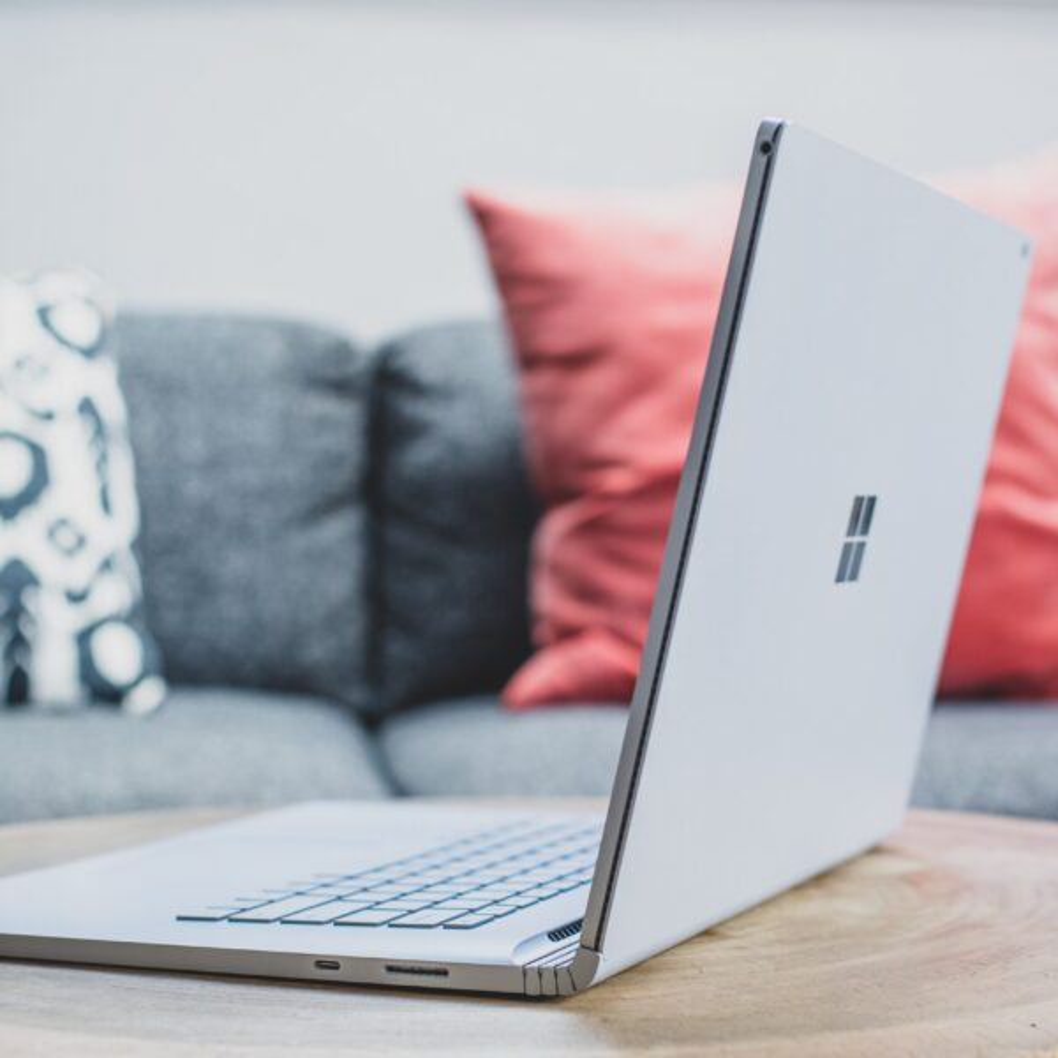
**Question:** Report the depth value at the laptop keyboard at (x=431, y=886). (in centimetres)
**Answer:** It's 77.4 centimetres away.

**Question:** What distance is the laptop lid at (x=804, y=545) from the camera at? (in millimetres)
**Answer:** The depth is 749 millimetres.

